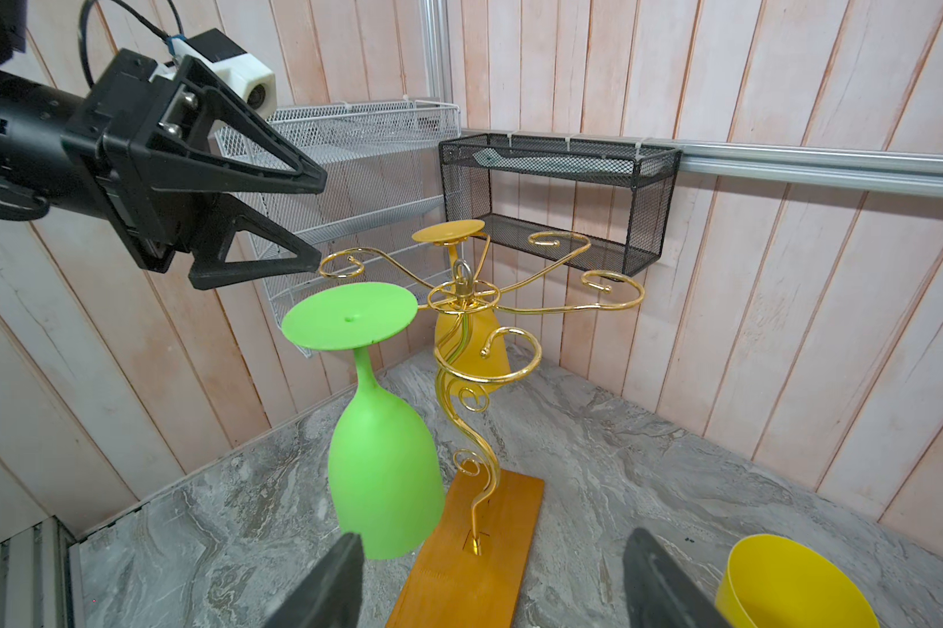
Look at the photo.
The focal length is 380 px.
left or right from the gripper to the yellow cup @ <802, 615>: right
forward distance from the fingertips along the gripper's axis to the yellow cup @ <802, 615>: 4 inches
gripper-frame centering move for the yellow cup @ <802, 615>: right: 9 inches, then down: 9 inches
